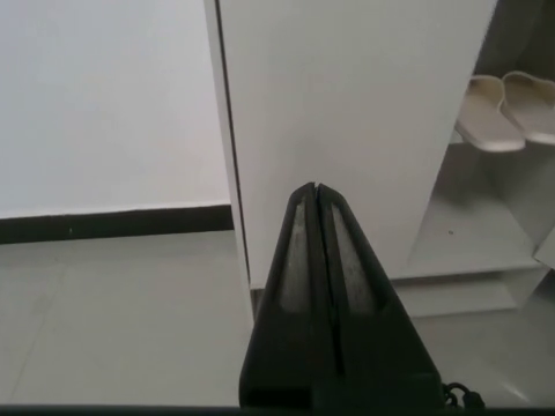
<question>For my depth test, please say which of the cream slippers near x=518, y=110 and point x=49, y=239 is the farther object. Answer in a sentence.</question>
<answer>In terms of distance to the camera, between the cream slippers near x=518, y=110 and point x=49, y=239 the larger belongs to point x=49, y=239.</answer>
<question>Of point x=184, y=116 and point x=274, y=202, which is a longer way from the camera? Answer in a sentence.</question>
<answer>Between point x=184, y=116 and point x=274, y=202, the object deeper in the scene is point x=184, y=116.</answer>
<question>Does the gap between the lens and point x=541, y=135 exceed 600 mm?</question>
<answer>Nope</answer>
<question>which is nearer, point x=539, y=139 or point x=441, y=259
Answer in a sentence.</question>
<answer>Of point x=539, y=139 and point x=441, y=259, the one in front from the camera's view is point x=539, y=139.</answer>
